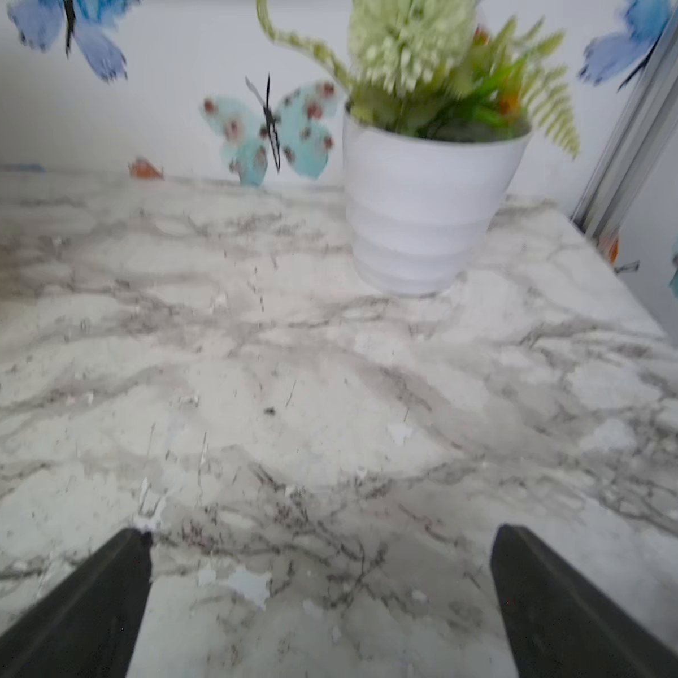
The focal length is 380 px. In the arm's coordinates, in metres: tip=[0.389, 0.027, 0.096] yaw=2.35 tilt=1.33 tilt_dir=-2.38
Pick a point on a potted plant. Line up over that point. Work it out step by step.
Potted plant: at (432, 204)
Where the gripper would land: (305, 650)
Error right in the picture ~ 0.077 m
Error up in the picture ~ 0.200 m
Picture right, in the arm's axes = (cos(yaw), sin(yaw)) = (cos(2.35), sin(2.35)) = (-0.703, 0.711)
Picture up, in the arm's axes = (-sin(yaw), cos(yaw)) = (-0.711, -0.703)
Move = error right * picture right + error up * picture up = 0.077 * (-0.703, 0.711) + 0.200 * (-0.711, -0.703) = (-0.196, -0.086) m
Target = tip + move = (0.389, 0.027) + (-0.196, -0.086) = (0.193, -0.059) m
Distance to move = sqrt((-0.196)**2 + (-0.086)**2) = 0.214 m
Lined up before moving (within 0.02 m)? 0.214 >= 0.02, so no
